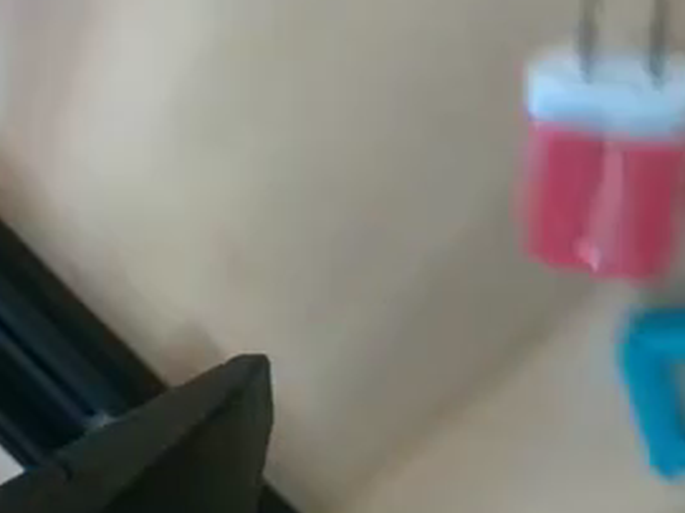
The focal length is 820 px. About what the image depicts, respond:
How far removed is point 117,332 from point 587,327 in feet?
0.545

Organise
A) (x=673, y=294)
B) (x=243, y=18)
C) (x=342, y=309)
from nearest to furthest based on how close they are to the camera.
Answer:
(x=673, y=294) < (x=243, y=18) < (x=342, y=309)

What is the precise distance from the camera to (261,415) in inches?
4.18

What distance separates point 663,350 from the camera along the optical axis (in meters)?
0.161

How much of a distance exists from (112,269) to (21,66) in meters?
0.066

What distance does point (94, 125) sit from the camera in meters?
0.245

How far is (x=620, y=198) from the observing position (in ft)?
0.446

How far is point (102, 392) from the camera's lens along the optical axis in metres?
0.277

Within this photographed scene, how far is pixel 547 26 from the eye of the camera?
6.27 inches

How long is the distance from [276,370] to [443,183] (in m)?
0.091

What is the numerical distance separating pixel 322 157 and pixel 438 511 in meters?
0.110

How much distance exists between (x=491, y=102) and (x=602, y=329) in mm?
58

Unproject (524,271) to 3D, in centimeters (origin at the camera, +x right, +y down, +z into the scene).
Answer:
(4.3, 0.3, 18.7)

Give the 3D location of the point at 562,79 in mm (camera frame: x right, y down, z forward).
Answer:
(38, -31, 137)

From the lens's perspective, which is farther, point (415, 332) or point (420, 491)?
point (420, 491)

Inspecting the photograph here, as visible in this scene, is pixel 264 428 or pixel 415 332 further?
pixel 415 332

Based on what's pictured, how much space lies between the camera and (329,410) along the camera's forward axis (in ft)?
0.807

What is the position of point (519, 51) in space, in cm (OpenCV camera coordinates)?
(3.7, -4.2, 16.5)

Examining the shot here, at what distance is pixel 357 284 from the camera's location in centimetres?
21.8

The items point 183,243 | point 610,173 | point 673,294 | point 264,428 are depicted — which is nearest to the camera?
point 264,428

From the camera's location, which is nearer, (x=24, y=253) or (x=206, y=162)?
(x=206, y=162)

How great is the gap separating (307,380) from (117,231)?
7.5 centimetres

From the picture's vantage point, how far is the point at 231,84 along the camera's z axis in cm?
21.1
